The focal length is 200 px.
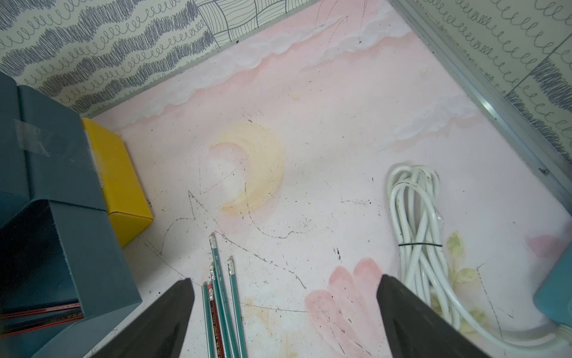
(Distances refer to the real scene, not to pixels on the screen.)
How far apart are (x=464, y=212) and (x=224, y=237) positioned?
316 millimetres

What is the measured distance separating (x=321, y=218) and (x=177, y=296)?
8.54 inches

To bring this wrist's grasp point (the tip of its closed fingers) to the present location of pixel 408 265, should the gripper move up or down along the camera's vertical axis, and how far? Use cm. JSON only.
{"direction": "down", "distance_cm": 4.2}

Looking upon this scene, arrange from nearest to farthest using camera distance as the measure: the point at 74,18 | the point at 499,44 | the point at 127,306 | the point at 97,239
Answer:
the point at 127,306 → the point at 97,239 → the point at 499,44 → the point at 74,18

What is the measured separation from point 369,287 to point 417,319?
0.196 m

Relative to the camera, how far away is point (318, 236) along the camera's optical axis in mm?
271

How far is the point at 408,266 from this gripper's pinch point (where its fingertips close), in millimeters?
188

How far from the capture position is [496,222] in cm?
23.0

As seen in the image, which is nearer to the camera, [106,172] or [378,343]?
[378,343]

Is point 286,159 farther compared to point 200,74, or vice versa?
point 200,74

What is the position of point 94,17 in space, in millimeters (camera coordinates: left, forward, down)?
(335, 354, -260)

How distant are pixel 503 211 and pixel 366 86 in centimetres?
23.1

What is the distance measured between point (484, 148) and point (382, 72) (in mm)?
172

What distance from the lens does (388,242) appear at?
9.81 inches

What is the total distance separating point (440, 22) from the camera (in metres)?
0.375

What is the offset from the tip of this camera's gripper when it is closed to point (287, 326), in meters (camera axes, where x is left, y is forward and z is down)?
(-0.005, 0.152, 0.124)

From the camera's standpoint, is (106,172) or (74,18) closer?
(106,172)

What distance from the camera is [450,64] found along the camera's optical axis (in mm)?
310

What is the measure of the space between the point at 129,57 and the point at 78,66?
3.84 inches

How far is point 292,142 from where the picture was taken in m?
0.325

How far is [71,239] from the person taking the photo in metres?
0.204

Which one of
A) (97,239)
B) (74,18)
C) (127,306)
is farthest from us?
(74,18)

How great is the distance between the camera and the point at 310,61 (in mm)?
369

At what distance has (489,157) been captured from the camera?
9.91 inches

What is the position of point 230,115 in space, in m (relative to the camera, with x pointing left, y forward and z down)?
(0.098, 0.373, -0.102)

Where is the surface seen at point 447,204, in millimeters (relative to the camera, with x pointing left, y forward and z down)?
(-202, 247, 34)

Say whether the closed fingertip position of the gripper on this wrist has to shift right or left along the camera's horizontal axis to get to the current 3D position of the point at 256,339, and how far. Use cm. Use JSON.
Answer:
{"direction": "left", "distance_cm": 3.5}
